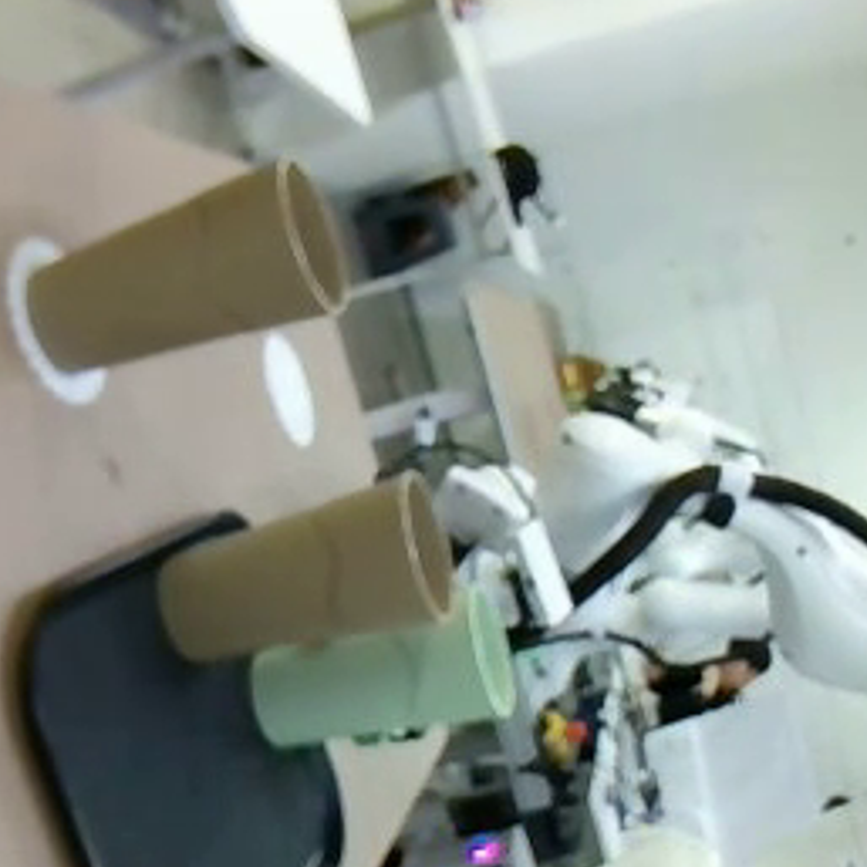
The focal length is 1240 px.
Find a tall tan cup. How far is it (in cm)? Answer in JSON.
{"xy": [247, 258], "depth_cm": 59.0}
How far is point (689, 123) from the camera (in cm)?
503.6
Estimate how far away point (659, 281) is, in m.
5.186
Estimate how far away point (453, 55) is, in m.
3.451
